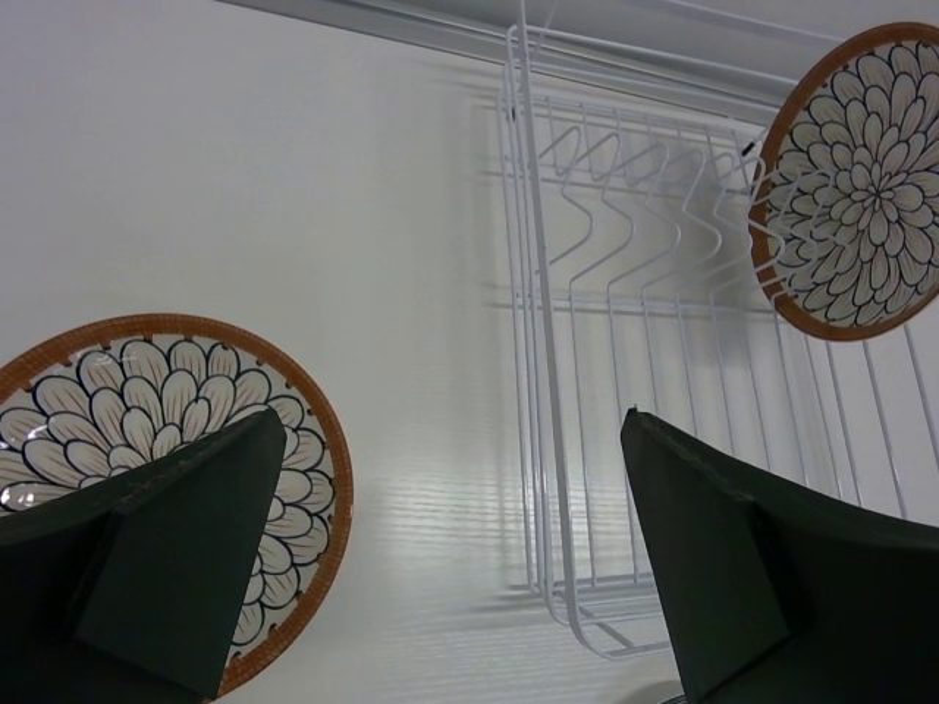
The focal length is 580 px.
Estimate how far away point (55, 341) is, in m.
0.303
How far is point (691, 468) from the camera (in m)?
0.102
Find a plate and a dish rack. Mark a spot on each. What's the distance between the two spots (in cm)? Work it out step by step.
Plate: at (845, 211), depth ~ 37.6 cm
Dish rack: at (640, 307), depth ~ 45.5 cm
Offset across the image ~ 12.7 cm
Depth offset = 45.5 - 37.6 = 7.9 cm
Distance = sqrt(offset across the image**2 + depth offset**2) = sqrt(12.7**2 + 7.9**2) = 15.0 cm
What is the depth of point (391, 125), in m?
0.439
